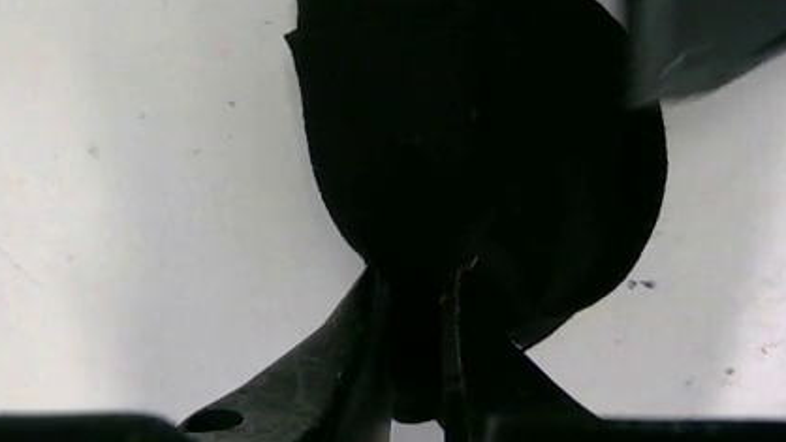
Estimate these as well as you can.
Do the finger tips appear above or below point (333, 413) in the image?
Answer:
Above
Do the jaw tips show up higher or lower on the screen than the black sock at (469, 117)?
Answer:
Lower
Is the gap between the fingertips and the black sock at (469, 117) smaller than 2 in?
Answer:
Yes
